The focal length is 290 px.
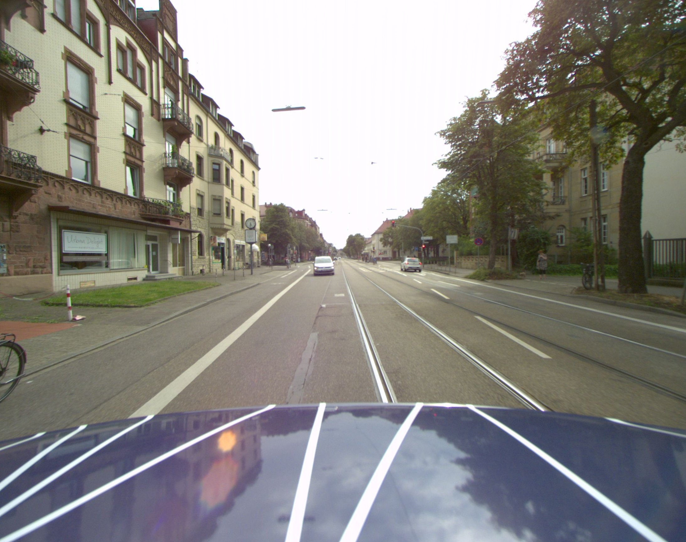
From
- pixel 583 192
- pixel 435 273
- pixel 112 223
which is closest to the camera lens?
pixel 112 223

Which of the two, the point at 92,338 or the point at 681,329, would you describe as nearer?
the point at 92,338

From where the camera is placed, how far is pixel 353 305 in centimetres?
1029

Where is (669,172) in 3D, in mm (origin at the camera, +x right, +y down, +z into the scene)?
(22376, -6834, 21254)

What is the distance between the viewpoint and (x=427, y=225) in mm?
48089

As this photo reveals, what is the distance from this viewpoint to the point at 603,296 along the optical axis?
37.2 ft

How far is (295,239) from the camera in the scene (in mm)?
62143

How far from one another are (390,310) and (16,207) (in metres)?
14.0

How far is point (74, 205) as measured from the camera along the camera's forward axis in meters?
12.2

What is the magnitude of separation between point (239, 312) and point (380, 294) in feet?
22.0

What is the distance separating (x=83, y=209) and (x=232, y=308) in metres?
9.91

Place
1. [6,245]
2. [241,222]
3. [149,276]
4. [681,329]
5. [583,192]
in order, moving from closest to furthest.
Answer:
[681,329] → [6,245] → [149,276] → [583,192] → [241,222]

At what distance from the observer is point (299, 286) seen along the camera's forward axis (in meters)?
16.6

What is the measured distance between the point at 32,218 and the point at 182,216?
32.2 ft

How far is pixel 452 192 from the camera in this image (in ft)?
153

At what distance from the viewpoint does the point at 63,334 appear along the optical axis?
601 cm

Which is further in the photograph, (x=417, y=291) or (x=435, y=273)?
(x=435, y=273)

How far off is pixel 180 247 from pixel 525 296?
22310 mm

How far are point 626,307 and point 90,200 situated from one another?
2197cm

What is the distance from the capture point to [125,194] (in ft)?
50.0

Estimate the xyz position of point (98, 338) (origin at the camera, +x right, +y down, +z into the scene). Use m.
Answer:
(-5.40, 1.48, 5.97)

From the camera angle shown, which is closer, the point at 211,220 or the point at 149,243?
the point at 149,243

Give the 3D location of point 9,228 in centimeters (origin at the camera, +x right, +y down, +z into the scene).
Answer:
(-1229, -156, 960)
